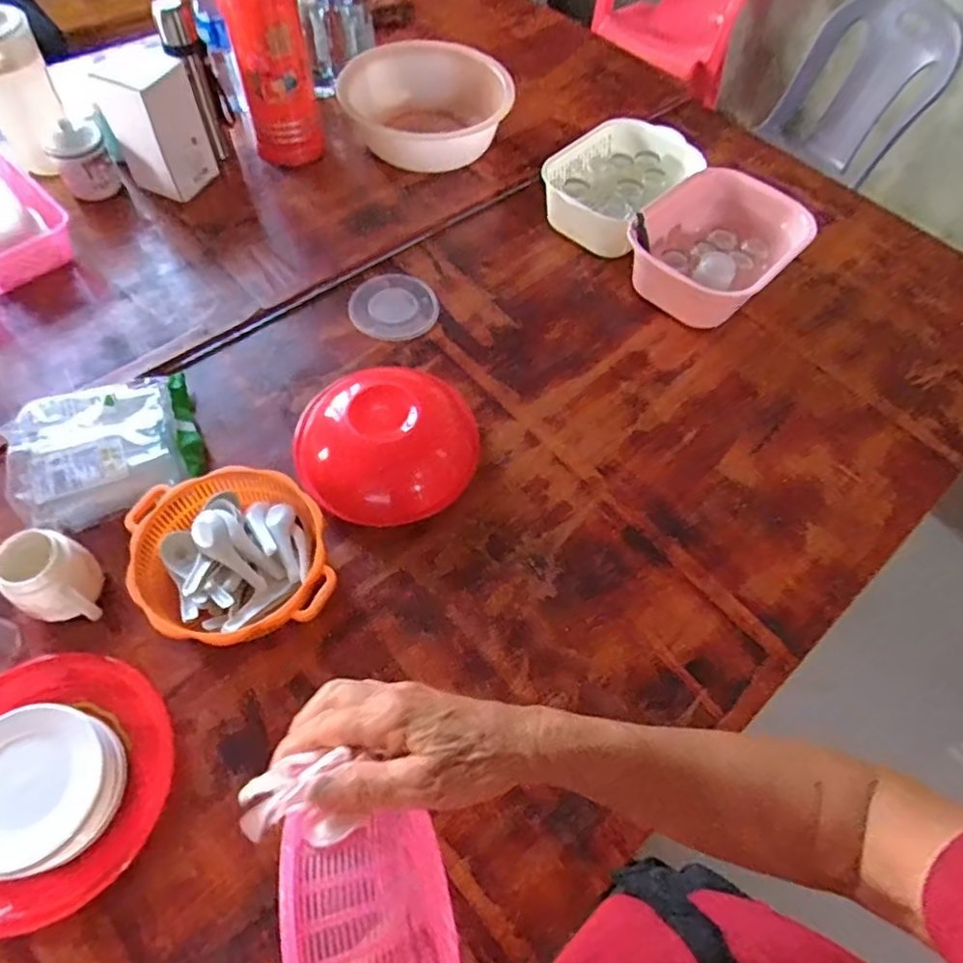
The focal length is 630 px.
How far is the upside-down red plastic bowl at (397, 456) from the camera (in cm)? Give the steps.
Edge pixels: (291, 449), (480, 448)
True size: about 25.6 cm
Size in the image = sqrt((480 - 291)^2 + (449 - 448)^2) = 189 px
Distance from the camera = focal length * true size / size in the image = 630 * 25.6 / 189 = 85.3 cm
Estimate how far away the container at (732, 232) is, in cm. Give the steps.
Edge pixels: (648, 303), (767, 184)
True size: about 27.8 cm
Size in the image = sqrt((767 - 648)^2 + (303 - 184)^2) = 168 px
Distance from the camera = focal length * true size / size in the image = 630 * 27.8 / 168 = 104.2 cm
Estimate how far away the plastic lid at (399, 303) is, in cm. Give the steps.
Edge pixels: (347, 307), (440, 307)
True size: about 15.3 cm
Size in the image = 440 - 347 = 93 px
Distance from the camera = focal length * true size / size in the image = 630 * 15.3 / 93 = 103.6 cm
